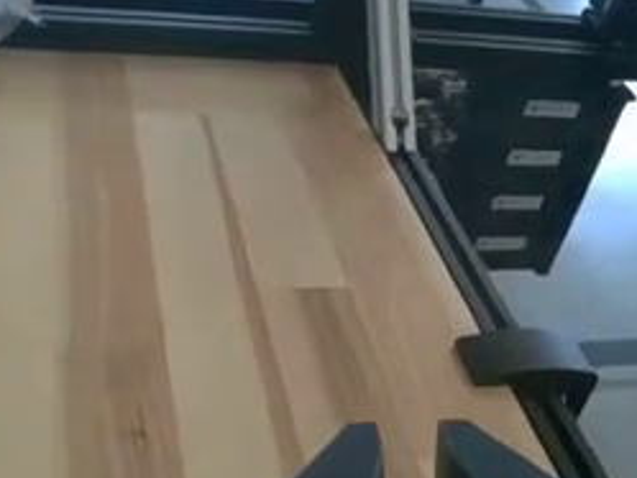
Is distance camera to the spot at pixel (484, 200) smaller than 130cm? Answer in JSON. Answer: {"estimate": true}
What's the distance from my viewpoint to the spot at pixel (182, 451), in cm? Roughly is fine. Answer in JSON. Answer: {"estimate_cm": 29}
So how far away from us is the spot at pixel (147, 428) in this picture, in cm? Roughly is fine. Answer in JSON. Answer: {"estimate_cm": 30}
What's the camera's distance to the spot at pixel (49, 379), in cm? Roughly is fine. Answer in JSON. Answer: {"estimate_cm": 31}
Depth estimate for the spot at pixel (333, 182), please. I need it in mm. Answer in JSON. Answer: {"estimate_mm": 455}
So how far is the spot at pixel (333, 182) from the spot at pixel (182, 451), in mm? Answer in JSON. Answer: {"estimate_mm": 202}
